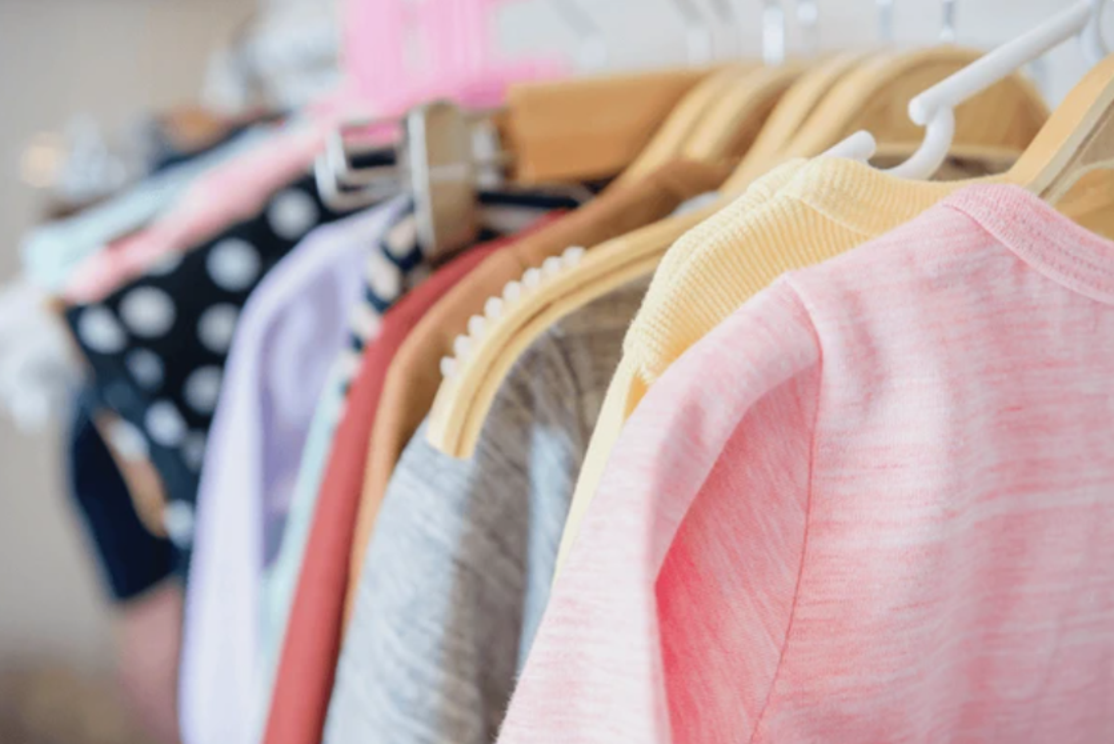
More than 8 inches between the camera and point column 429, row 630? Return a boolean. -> true
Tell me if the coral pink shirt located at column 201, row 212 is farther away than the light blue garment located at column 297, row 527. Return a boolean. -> true
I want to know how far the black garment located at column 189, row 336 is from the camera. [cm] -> 75.8 centimetres
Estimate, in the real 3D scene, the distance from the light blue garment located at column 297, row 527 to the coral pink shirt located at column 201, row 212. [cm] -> 21.3 centimetres
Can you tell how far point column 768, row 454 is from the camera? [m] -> 0.454 metres
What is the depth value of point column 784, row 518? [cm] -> 45.8 centimetres
